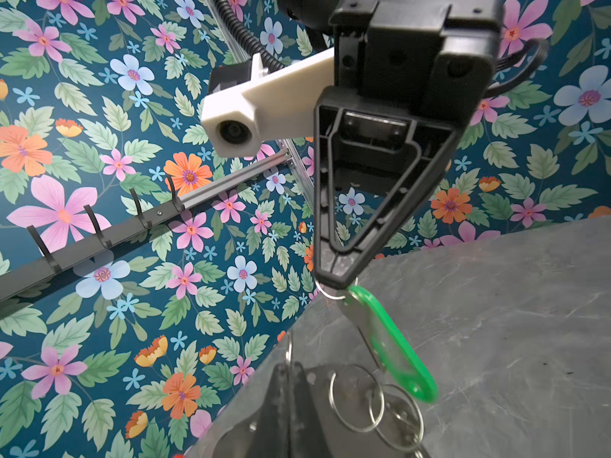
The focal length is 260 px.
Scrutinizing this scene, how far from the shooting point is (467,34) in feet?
0.32

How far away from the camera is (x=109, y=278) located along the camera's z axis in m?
0.46

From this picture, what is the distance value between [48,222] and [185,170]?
0.898 ft

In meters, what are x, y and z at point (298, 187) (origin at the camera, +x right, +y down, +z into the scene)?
(-0.029, -0.129, 0.869)

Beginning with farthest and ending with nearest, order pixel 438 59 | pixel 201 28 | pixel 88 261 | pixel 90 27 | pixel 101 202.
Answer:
pixel 201 28
pixel 90 27
pixel 101 202
pixel 88 261
pixel 438 59

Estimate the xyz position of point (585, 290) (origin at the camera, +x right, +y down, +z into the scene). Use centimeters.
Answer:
(37.0, 7.7, 36.3)

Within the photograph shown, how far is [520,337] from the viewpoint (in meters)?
0.35

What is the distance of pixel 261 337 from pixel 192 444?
0.769 ft

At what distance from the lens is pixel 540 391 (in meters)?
0.28

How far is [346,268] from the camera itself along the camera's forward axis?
0.11 metres

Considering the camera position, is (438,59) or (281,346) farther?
(281,346)

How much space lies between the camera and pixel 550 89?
49.8 cm

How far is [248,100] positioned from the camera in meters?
0.15

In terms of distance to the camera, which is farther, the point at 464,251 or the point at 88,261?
the point at 464,251

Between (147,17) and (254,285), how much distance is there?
2.287 ft

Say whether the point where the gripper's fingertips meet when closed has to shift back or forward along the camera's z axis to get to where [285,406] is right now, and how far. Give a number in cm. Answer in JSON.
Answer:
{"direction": "back", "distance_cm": 2.1}

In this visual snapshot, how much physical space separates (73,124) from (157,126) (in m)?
0.16

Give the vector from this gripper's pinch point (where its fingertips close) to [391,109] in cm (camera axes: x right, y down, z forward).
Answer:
(4.5, -10.2, 2.6)

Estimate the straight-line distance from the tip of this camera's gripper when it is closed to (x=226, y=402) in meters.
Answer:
0.57

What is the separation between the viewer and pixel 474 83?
9.8cm

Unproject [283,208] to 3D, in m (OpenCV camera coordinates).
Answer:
(-0.075, -0.058, 0.802)

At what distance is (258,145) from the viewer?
16.4 cm

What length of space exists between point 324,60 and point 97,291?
0.54m

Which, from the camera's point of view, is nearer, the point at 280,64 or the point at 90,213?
the point at 280,64

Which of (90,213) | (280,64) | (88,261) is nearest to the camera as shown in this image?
(280,64)

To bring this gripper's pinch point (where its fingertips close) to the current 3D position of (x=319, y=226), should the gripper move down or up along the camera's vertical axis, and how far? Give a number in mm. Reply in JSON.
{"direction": "up", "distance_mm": 53}

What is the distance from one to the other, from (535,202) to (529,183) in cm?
4.2
